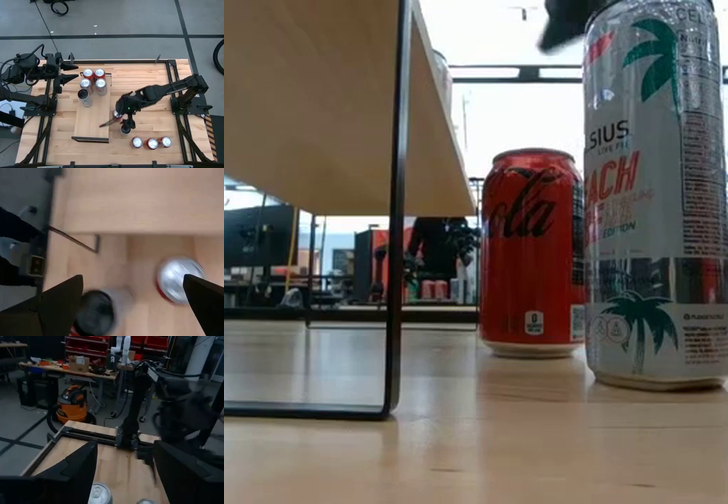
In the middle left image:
Input: Please report the left/right offset of the dark-topped can located at [96, 314] from the gripper.
Output: left 3.7 cm
Input: Along the gripper's pointing direction, would the dark-topped can located at [96, 314] lie beyond a 8 cm advance?
Output: no
Input: In the gripper's own coordinates, how far up or down is the dark-topped can located at [96, 314] from its approach axis?
Output: down 6.7 cm
